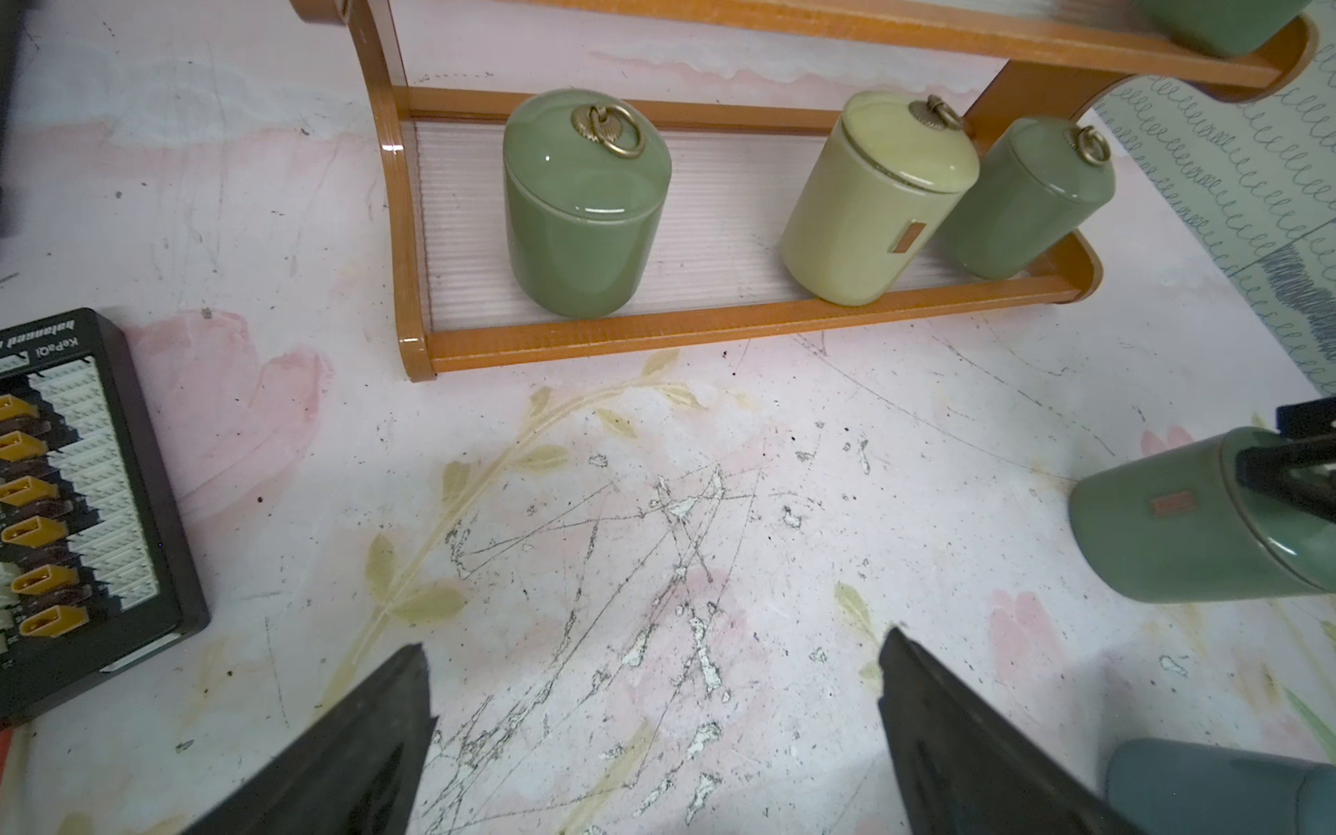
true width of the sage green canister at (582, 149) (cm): 7
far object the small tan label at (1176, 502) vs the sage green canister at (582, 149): small tan label
